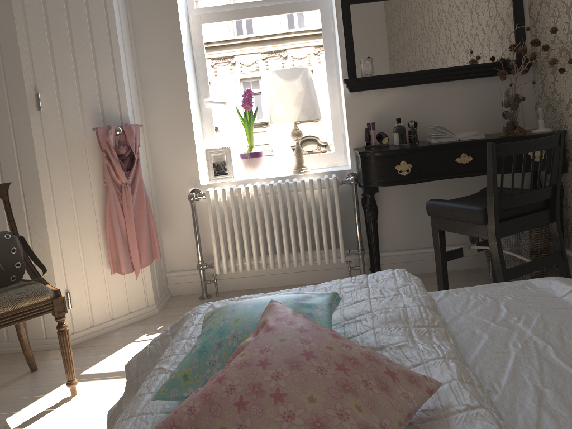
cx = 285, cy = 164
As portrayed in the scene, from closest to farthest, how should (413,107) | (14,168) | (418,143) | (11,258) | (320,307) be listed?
1. (320,307)
2. (11,258)
3. (14,168)
4. (418,143)
5. (413,107)

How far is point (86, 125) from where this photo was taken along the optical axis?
2635 mm

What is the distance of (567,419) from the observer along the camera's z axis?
83 cm

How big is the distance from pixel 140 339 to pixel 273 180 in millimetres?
1176

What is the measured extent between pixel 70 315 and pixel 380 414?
7.47ft

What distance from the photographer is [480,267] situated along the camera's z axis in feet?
10.0

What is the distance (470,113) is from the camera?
2.98m

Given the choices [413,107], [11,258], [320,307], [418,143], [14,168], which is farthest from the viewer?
[413,107]

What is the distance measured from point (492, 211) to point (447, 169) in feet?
2.13

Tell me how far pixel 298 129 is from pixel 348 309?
1930 millimetres

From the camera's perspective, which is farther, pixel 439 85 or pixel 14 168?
pixel 439 85

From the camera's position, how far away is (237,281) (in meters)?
3.13

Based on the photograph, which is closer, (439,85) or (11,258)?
(11,258)

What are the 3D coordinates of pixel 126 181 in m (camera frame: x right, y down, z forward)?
(-0.88, 0.09, 2.72)

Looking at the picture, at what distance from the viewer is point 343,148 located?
10.8ft

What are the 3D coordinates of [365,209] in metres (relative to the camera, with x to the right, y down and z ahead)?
(0.48, 0.27, 2.99)

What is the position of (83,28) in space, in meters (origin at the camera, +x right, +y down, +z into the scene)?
(-1.08, -0.73, 2.63)

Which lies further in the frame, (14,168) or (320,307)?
(14,168)

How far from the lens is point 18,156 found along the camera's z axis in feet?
8.13

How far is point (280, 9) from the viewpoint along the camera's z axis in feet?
10.5

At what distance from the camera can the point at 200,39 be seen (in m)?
3.26

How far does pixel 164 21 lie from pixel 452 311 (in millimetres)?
2434

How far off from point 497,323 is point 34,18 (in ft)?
8.04
